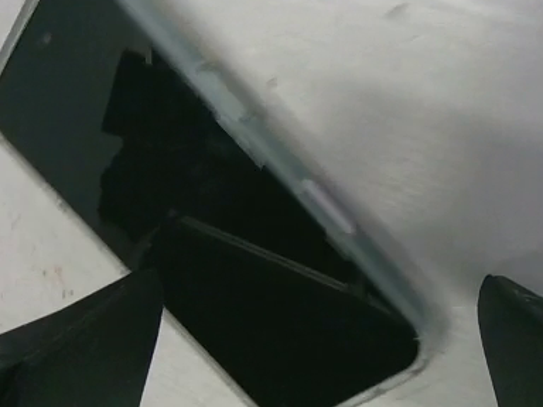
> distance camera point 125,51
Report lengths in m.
It's about 0.159 meters away.
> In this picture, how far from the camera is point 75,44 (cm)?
Maybe 16.5 centimeters.
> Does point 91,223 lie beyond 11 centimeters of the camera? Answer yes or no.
Yes.
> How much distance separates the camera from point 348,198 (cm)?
I'd say 15.2 centimeters.
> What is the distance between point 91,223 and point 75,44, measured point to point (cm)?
It's about 5.9 centimeters.
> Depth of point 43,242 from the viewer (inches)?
8.5 inches.
